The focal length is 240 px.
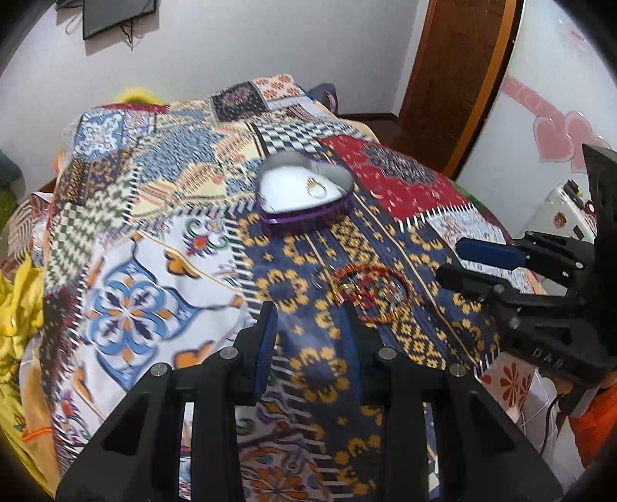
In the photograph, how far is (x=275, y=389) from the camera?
12.1 centimetres

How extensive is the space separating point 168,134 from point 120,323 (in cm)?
29.5

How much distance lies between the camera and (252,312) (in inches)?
6.59

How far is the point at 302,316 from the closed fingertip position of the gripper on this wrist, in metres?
0.04

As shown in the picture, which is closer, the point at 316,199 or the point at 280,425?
the point at 280,425

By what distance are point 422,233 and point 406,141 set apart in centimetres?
184.9

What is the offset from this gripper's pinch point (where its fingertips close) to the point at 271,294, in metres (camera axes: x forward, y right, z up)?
(0.052, -0.030, -0.001)

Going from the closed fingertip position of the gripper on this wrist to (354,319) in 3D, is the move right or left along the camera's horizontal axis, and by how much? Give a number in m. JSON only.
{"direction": "right", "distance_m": 0.020}

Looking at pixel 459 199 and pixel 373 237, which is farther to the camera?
pixel 459 199

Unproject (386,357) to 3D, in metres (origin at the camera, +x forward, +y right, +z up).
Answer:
(0.074, 0.027, -0.038)

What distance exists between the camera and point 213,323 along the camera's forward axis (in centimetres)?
15.4

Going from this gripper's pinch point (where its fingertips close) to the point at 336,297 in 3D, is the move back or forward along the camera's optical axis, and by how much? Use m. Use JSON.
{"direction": "forward", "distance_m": 0.049}

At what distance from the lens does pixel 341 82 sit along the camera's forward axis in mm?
1409

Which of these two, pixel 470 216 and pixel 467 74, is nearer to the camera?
pixel 470 216

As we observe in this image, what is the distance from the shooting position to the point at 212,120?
53.2 cm

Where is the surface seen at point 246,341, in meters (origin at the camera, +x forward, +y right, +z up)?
(0.087, -0.025, -0.037)

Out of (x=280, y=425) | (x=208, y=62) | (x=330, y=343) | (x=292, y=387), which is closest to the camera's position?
(x=280, y=425)

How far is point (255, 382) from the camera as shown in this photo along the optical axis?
0.225 feet

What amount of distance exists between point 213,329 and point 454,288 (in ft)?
0.55

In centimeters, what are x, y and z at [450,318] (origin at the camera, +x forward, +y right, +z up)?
(16.9, 12.0, -5.9)

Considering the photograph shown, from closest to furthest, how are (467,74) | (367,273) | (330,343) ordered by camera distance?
(330,343)
(367,273)
(467,74)

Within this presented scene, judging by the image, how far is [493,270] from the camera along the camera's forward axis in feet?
0.64

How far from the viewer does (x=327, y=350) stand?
0.507 ft

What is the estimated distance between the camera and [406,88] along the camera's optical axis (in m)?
1.60

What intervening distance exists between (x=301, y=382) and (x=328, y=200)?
146 millimetres

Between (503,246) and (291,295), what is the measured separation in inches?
6.65

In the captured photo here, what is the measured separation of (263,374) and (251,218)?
0.18 metres
